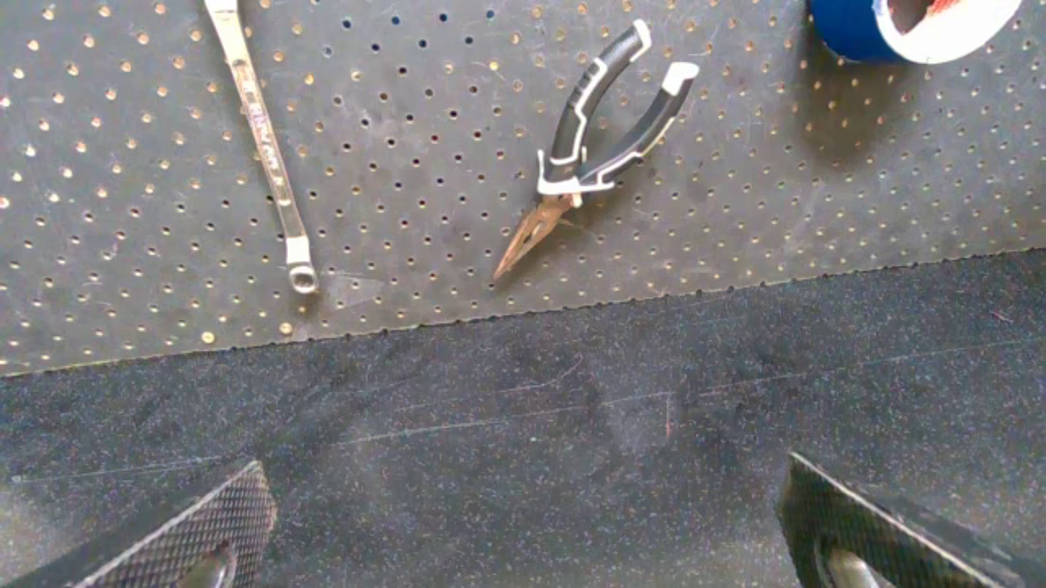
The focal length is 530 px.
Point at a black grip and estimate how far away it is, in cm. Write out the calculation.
Pixel: (597, 172)
Endpoints: (592, 185), (696, 68)
Size in the image = sqrt((696 - 592)**2 + (185 - 68)**2) = 157 px
True size ~ 8.1 cm
Distance from the camera = focal length * true size / size in the image = 530 * 8.1 / 157 = 27.3 cm
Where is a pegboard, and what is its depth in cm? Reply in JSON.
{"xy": [834, 169], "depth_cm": 36.3}
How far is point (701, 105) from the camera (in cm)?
32.8
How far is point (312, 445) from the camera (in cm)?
29.3
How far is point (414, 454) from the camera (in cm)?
28.5
